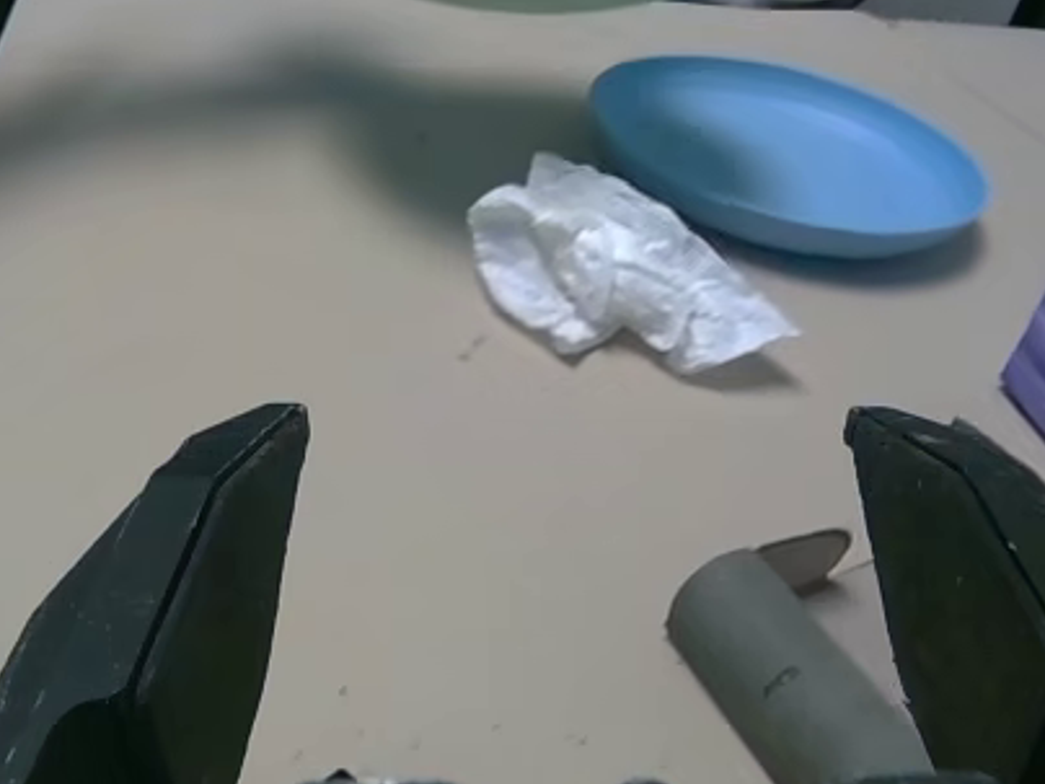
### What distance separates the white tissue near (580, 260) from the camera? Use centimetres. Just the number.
35.0

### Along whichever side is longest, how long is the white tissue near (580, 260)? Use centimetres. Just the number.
10.0

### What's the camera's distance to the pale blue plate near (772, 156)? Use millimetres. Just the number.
510

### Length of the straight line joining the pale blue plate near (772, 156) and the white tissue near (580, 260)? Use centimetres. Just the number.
20.7

